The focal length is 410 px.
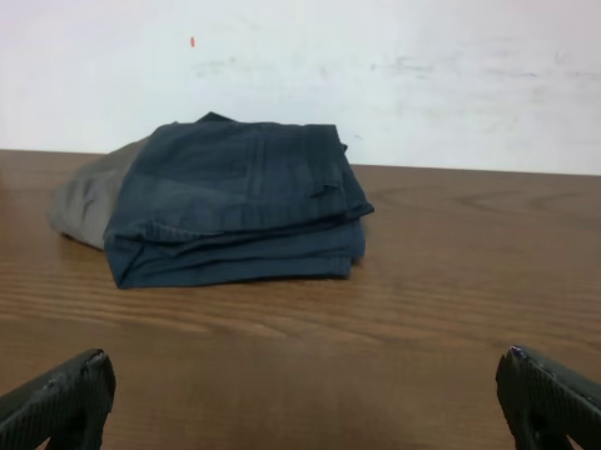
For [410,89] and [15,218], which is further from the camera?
[410,89]

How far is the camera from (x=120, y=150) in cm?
55.3

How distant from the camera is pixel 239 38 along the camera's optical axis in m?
0.526

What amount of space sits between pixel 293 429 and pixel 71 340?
0.185 metres

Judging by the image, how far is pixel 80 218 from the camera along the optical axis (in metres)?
0.402

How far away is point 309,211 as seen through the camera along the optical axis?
0.384 metres

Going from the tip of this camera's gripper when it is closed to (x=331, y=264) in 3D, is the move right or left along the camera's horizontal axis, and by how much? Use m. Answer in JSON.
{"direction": "right", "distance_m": 0.028}

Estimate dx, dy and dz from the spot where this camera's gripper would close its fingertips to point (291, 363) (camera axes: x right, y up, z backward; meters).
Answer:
(-0.007, -0.067, -0.202)

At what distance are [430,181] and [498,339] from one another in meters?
0.289

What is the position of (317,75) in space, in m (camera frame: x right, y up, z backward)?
(0.023, 0.200, -0.542)

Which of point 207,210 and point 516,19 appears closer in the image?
point 207,210

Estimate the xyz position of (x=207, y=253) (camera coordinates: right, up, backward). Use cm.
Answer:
(-8.4, -2.5, -37.0)

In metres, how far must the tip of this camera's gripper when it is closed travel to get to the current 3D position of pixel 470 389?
0.233

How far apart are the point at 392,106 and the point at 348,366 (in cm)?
38.5

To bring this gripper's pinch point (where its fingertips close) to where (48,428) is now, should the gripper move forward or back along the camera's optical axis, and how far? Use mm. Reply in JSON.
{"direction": "back", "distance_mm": 21}

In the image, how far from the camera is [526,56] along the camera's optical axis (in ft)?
1.670

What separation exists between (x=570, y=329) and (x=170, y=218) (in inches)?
13.97

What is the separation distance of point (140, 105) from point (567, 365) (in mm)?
585

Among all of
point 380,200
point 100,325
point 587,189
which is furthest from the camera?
point 587,189

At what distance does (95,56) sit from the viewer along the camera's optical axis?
55.3 centimetres

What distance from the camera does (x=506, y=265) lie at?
1.321 feet

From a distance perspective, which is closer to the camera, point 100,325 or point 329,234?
point 100,325

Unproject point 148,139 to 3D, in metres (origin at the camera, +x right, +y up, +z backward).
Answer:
(-0.205, 0.116, -0.552)

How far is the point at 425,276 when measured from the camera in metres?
0.387

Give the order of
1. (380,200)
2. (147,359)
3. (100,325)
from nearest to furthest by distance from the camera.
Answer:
1. (147,359)
2. (100,325)
3. (380,200)

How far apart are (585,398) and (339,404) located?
0.724 ft

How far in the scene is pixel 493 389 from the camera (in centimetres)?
28.0
